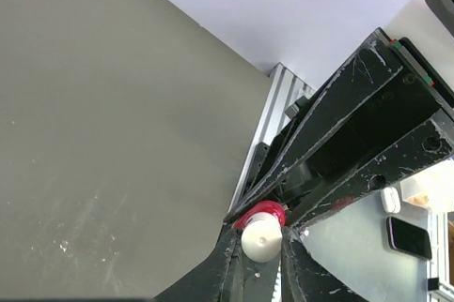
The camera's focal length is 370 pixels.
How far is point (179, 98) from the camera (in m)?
0.593
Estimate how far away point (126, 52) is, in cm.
56.4
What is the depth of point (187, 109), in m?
0.596
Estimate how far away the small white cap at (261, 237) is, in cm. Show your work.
Actual size ≈ 1.4 cm
Endpoints: (242, 237), (281, 237)
Apparent size = 281 − 242 = 39 px
Depth = focal length × actual size ÷ apparent size = 370 × 1.4 ÷ 39 = 13.3 cm
